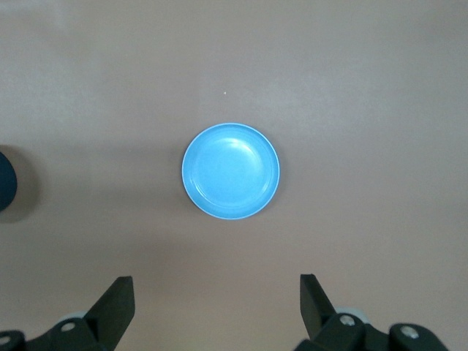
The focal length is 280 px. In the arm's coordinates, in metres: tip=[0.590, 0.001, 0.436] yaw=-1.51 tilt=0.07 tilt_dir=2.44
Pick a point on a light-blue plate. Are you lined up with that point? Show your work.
Light-blue plate: pixel (229, 164)
Spot straight below the gripper: (238, 171)
Error right in the image ≈ -0.018 m
Error up in the image ≈ 0.014 m
Image right, in the arm's axes = (cos(yaw), sin(yaw)) = (cos(-1.51), sin(-1.51)) = (0.061, -0.998)
Image up, in the arm's axes = (-sin(yaw), cos(yaw)) = (0.998, 0.061)
Move = error right × image right + error up × image up = -0.018 × (0.061, -0.998) + 0.014 × (0.998, 0.061) = (0.013, 0.019) m
Target = tip + move = (0.590, 0.001) + (0.013, 0.019) = (0.603, 0.020) m
Length of the move = √(0.013² + 0.019²) = 0.023 m
Lined up (within 0.02 m)? 0.023 ≥ 0.02, so no
